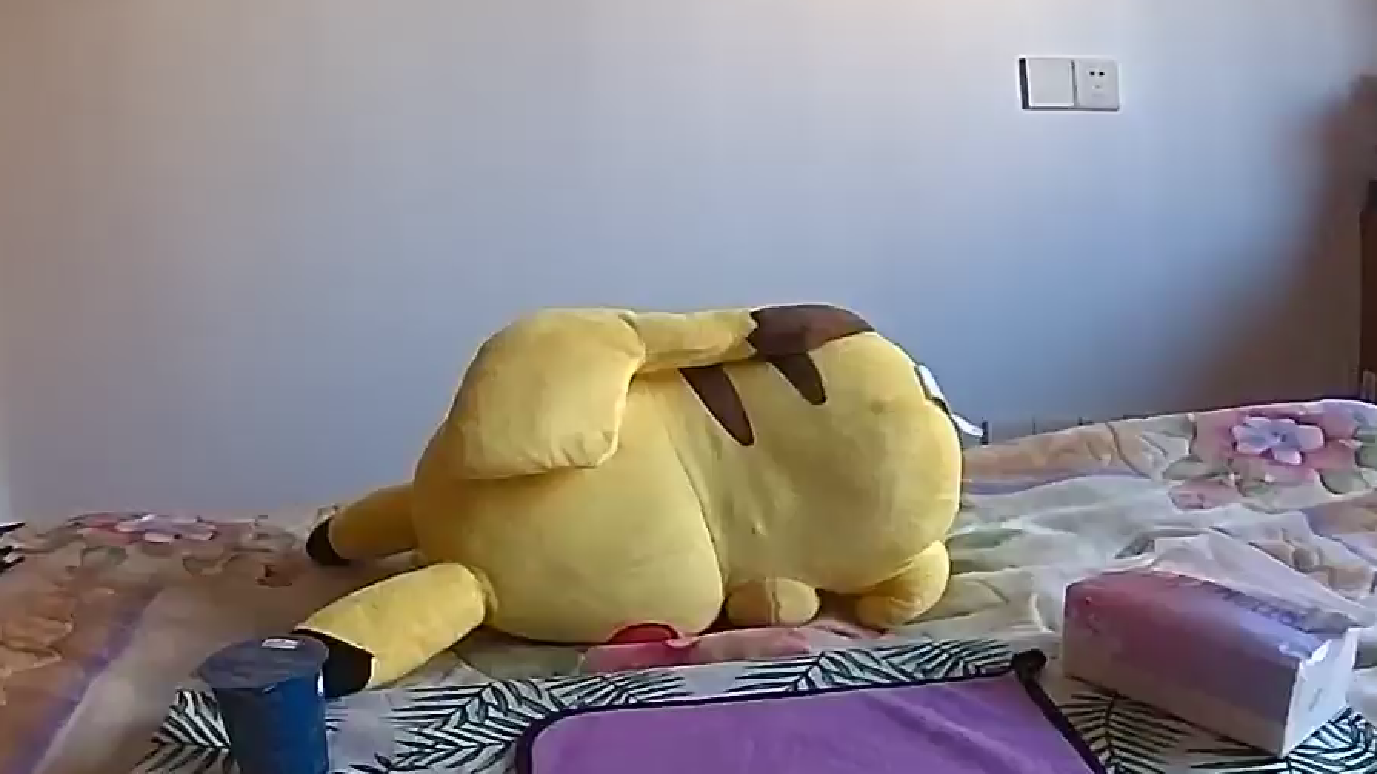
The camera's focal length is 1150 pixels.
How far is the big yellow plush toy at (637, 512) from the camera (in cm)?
79.2
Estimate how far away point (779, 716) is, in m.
0.617
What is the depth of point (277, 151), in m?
1.664
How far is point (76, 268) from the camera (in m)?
1.697
